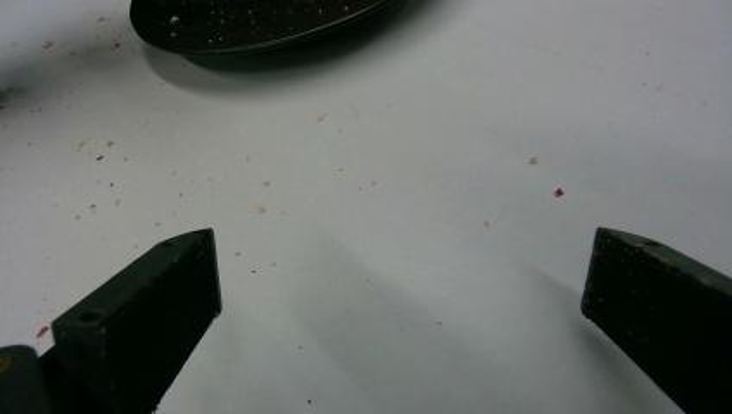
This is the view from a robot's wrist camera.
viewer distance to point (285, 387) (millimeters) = 107
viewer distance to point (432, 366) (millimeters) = 103
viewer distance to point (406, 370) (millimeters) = 104
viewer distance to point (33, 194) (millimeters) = 182
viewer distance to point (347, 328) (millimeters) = 114
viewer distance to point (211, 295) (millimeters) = 86
